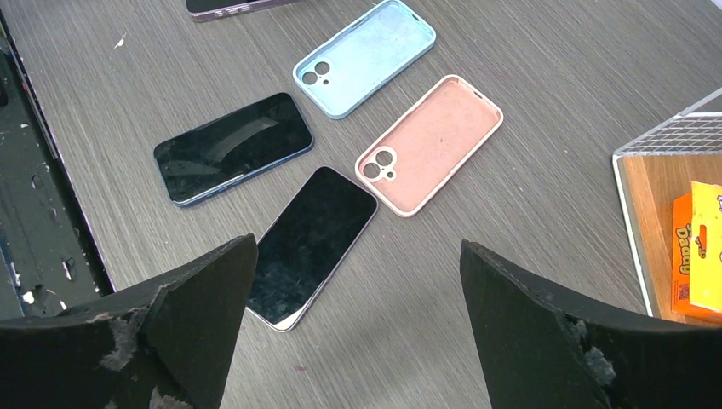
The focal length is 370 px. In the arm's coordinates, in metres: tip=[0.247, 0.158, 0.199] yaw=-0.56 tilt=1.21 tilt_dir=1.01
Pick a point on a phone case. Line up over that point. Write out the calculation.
Phone case: pixel (349, 67)
Where the gripper would land: (356, 292)
Error right in the image ≈ -0.009 m
Error up in the image ≈ 0.231 m
Image right, in the arm's axes = (cos(yaw), sin(yaw)) = (cos(-0.56), sin(-0.56)) = (0.847, -0.531)
Image up, in the arm's axes = (-sin(yaw), cos(yaw)) = (0.531, 0.847)
Move = error right × image right + error up × image up = -0.009 × (0.847, -0.531) + 0.231 × (0.531, 0.847) = (0.115, 0.200) m
Goal = tip + move = (0.247, 0.158) + (0.115, 0.200) = (0.362, 0.358) m
Length of the move = √(0.115² + 0.200²) = 0.231 m
Lined up to begin with (within 0.02 m)? 0.231 ≥ 0.02, so no
